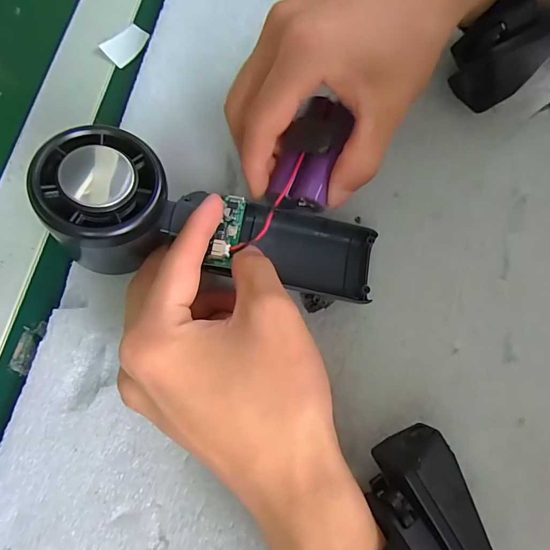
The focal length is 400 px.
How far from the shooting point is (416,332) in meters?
0.217

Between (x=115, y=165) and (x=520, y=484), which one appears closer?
(x=115, y=165)

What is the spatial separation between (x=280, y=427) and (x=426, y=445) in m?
0.075

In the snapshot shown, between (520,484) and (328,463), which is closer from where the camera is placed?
(328,463)

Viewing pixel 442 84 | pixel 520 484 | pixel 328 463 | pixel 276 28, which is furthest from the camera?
pixel 442 84

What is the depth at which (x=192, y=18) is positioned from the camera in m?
0.260

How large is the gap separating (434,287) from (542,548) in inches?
5.26

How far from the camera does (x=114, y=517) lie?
193mm

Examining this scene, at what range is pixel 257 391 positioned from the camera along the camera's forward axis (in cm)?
14.2

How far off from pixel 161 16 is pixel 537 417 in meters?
0.321

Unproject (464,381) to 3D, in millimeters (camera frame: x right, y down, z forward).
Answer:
(99, 56, 210)

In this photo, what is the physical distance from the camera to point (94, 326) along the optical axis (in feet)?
0.704

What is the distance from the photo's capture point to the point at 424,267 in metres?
0.226

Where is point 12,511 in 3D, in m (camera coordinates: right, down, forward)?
(-0.126, 0.113, 0.192)

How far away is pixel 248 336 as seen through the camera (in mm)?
149

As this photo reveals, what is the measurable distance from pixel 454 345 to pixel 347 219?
0.298 ft

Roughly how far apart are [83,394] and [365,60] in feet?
0.694

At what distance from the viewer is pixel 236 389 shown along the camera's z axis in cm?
14.2

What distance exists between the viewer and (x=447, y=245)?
0.228 m

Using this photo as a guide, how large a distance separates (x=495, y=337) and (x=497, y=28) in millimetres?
164

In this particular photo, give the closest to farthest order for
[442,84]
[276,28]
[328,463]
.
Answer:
1. [328,463]
2. [276,28]
3. [442,84]

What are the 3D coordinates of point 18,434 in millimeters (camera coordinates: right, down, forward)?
(-128, 80, 201)

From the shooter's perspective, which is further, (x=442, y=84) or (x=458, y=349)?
(x=442, y=84)
